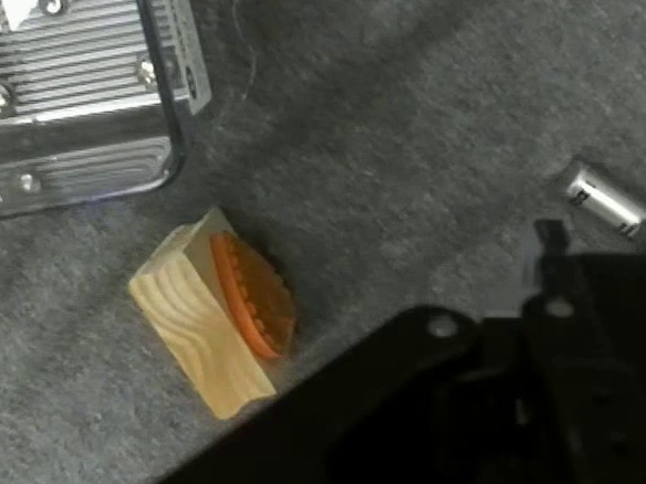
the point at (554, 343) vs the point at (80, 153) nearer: The point at (554, 343)
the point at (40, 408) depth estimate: 12.6 inches
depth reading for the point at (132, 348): 12.2 inches
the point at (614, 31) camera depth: 10.1 inches
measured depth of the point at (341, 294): 11.6 inches
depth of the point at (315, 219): 11.3 inches
